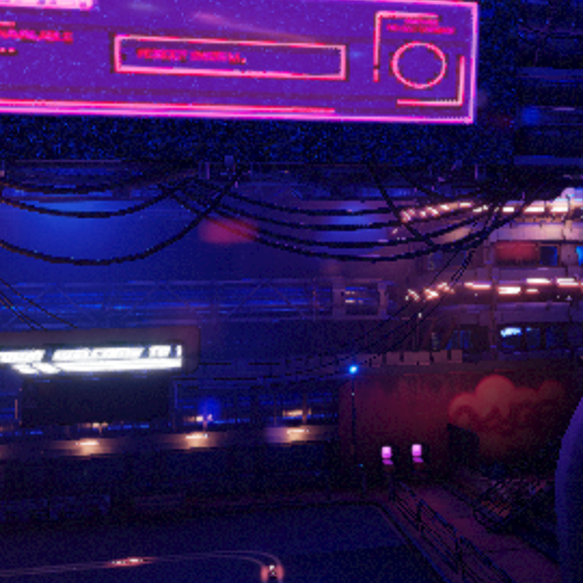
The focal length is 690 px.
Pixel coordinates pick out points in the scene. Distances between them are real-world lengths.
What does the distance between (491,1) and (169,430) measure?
30.5 metres

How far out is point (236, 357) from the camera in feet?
121

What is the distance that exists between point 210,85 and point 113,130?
7.07 feet

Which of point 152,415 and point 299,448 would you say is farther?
point 299,448

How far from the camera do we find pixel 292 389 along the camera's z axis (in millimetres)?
37652

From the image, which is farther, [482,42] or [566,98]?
[566,98]

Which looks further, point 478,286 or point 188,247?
point 188,247

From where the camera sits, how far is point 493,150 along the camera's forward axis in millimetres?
14851

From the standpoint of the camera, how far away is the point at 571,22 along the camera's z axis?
15.4m

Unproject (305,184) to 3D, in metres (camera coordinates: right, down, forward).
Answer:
(0.41, -2.53, 15.97)

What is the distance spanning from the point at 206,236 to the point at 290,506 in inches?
1242

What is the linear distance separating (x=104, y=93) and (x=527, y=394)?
29.8 m

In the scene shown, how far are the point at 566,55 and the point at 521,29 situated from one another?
1431 millimetres

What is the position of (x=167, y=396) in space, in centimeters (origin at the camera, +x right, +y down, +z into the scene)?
(-215, 184, 1324)

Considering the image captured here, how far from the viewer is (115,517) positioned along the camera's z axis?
32722mm

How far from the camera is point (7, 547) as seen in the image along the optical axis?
2952cm

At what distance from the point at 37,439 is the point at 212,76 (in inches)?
1101

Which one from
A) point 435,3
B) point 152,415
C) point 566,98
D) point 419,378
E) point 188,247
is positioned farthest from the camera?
point 188,247

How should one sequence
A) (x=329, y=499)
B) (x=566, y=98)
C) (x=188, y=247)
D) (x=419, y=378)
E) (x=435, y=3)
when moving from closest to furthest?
(x=435, y=3) → (x=566, y=98) → (x=329, y=499) → (x=419, y=378) → (x=188, y=247)

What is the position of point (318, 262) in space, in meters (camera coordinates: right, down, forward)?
(2.07, -2.13, 46.63)

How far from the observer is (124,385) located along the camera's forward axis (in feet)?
43.4

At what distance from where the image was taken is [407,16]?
557 inches

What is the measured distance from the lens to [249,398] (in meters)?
37.1
